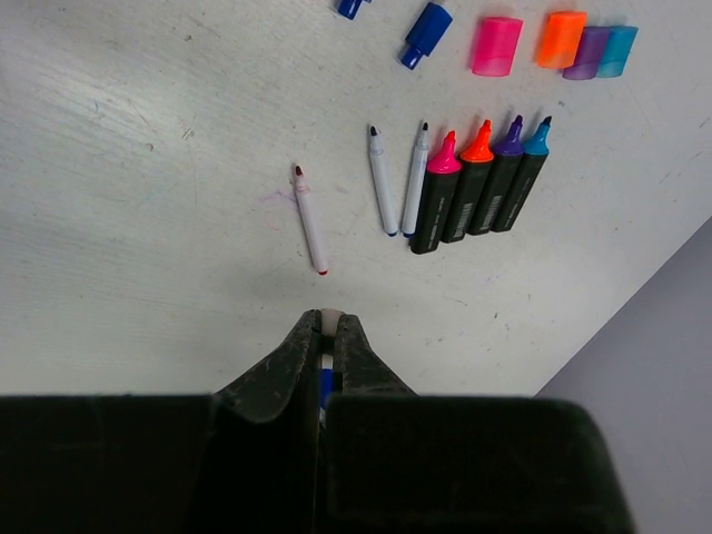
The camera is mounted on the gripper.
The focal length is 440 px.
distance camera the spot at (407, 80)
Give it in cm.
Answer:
26.0 cm
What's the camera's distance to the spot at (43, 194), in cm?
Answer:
21.1 cm
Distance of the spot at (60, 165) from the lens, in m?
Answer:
0.207 m
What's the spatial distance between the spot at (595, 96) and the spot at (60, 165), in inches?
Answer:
14.5 in
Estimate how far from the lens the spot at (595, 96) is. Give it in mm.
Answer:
339 mm
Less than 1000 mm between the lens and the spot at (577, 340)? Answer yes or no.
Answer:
yes
